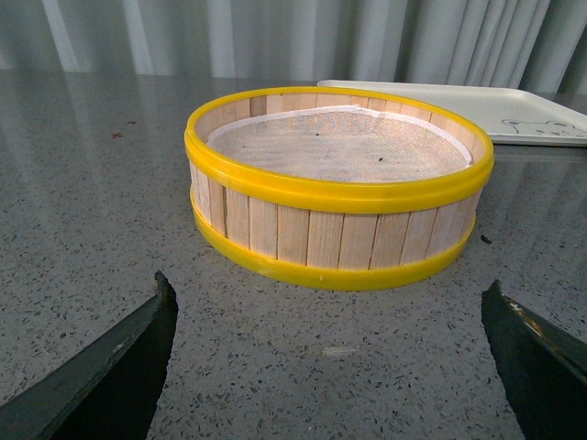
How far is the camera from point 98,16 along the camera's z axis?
2.172ft

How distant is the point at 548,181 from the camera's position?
361 mm

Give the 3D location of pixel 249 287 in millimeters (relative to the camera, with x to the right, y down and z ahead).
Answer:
(-25, 36, 212)

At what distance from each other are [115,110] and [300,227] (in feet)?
1.369

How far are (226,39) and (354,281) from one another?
2.026 feet

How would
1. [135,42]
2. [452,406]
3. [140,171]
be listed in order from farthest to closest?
[135,42] > [140,171] > [452,406]

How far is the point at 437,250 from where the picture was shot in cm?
21.8

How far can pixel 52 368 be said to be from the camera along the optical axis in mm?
160

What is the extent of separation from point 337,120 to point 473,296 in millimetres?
221

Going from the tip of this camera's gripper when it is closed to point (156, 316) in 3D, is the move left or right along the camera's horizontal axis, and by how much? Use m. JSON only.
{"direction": "left", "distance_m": 0.040}

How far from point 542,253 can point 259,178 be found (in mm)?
207

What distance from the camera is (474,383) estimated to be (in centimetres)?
16.3

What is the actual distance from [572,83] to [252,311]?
2.877 feet

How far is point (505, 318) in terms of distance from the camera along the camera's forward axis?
8.9cm

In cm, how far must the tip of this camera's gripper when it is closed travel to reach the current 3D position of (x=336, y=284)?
11.0

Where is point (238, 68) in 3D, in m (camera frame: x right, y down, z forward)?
(-0.104, -0.303, 0.703)

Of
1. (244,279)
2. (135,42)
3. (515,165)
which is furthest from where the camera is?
(135,42)

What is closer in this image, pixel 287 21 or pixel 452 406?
pixel 452 406

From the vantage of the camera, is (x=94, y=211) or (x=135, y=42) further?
(x=135, y=42)

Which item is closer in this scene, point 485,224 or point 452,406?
point 452,406

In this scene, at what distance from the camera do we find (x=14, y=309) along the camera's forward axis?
188 mm

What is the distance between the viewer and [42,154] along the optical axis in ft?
1.172

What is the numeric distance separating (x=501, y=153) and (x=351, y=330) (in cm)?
34.4

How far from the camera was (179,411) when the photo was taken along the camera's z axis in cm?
14.7

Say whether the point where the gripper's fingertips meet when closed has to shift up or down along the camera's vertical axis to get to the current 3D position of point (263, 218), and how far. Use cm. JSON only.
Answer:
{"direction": "up", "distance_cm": 2.5}

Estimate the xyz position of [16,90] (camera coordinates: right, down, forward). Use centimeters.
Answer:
(-43.0, -21.0, 56.5)

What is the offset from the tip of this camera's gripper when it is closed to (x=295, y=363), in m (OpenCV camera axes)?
(-0.008, 0.043, 0.067)
